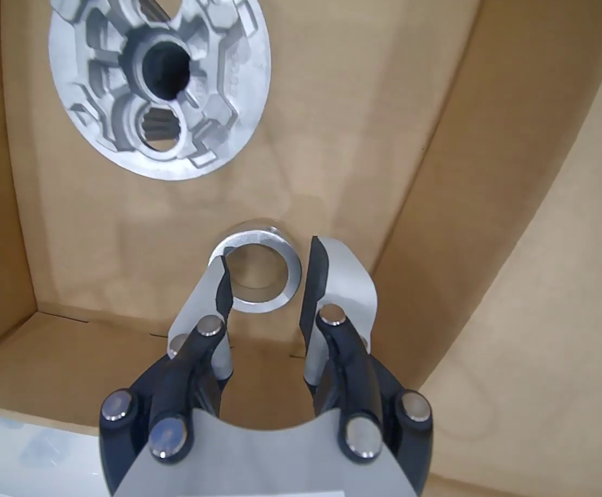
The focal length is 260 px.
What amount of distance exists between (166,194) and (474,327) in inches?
6.32

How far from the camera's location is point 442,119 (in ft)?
0.444

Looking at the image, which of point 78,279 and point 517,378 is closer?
point 517,378

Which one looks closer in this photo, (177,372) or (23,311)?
(177,372)

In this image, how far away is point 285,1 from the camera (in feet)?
0.352

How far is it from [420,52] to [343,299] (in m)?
0.122

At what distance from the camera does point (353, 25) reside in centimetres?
11.4

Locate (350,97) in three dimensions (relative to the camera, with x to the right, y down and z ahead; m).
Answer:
(0.024, -0.074, 0.127)

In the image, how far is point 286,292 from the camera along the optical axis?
6.24 inches

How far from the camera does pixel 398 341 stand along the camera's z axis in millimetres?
141

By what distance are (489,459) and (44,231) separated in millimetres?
275

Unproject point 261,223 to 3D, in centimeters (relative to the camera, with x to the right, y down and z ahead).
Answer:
(-2.4, -1.3, 15.0)

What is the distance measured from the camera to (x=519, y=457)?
0.443 ft

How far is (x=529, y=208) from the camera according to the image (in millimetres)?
94

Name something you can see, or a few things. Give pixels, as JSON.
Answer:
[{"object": "metal ring", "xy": [288, 279]}, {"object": "flanged metal hub", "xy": [156, 64]}]

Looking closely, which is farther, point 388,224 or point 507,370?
point 388,224

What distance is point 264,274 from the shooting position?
6.40 inches

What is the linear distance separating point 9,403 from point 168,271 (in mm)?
98
